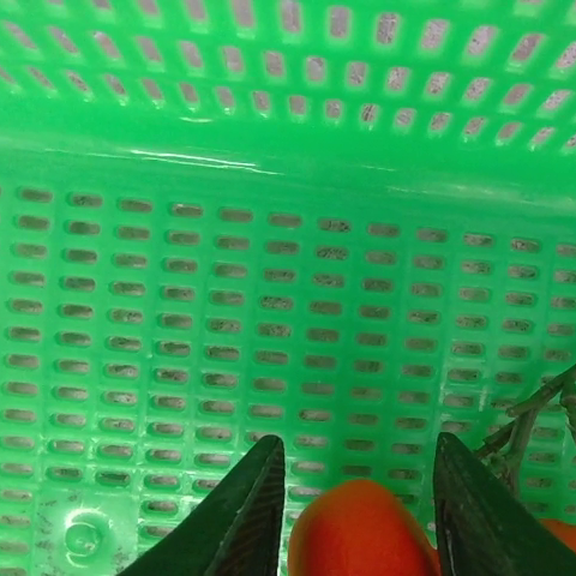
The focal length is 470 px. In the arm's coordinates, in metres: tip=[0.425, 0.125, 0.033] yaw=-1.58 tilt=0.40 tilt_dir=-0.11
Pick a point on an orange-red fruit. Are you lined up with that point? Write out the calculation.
Orange-red fruit: pixel (363, 538)
Where the gripper would land: (355, 425)
Gap right in the picture ≈ 0.000 m
Gap up in the picture ≈ -0.012 m
Picture right, in the arm's axes = (cos(yaw), sin(yaw)) = (cos(-1.58), sin(-1.58)) = (-0.009, -1.000)
Picture up, in the arm's axes = (-sin(yaw), cos(yaw)) = (1.000, -0.009)
Move = gap right × picture right + gap up × picture up = 0.000 × (-0.009, -1.000) + (-0.012) × (1.000, -0.009) = (-0.012, 0.000) m
Goal = tip + move = (0.425, 0.125) + (-0.012, 0.000) = (0.413, 0.125) m
Length of the move = √((-0.012)² + 0.000²) = 0.012 m
Lined up (within 0.02 m)? 0.012 < 0.02, so yes
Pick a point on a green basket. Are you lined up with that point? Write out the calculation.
Green basket: pixel (321, 239)
Where the gripper would land: (355, 425)
Gap right in the picture ≈ -0.007 m
Gap up in the picture ≈ 0.045 m
Picture right, in the arm's axes = (cos(yaw), sin(yaw)) = (cos(-1.58), sin(-1.58)) = (-0.009, -1.000)
Picture up, in the arm's axes = (-sin(yaw), cos(yaw)) = (1.000, -0.009)
Move = gap right × picture right + gap up × picture up = -0.007 × (-0.009, -1.000) + 0.045 × (1.000, -0.009) = (0.045, 0.007) m
Goal = tip + move = (0.425, 0.125) + (0.045, 0.007) = (0.470, 0.132) m
Length of the move = √(0.045² + 0.007²) = 0.046 m
Lined up (within 0.02 m)? 0.046 ≥ 0.02, so no
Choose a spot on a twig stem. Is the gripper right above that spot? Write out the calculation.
Twig stem: pixel (561, 385)
Where the gripper would land: (355, 425)
Gap right in the picture ≈ 0.052 m
Gap up in the picture ≈ 0.008 m
Picture right, in the arm's axes = (cos(yaw), sin(yaw)) = (cos(-1.58), sin(-1.58)) = (-0.009, -1.000)
Picture up, in the arm's axes = (-sin(yaw), cos(yaw)) = (1.000, -0.009)
Move = gap right × picture right + gap up × picture up = 0.052 × (-0.009, -1.000) + 0.008 × (1.000, -0.009) = (0.008, -0.052) m
Goal = tip + move = (0.425, 0.125) + (0.008, -0.052) = (0.433, 0.073) m
Length of the move = √(0.008² + (-0.052)²) = 0.053 m
Lined up (within 0.02 m)? 0.053 ≥ 0.02, so no
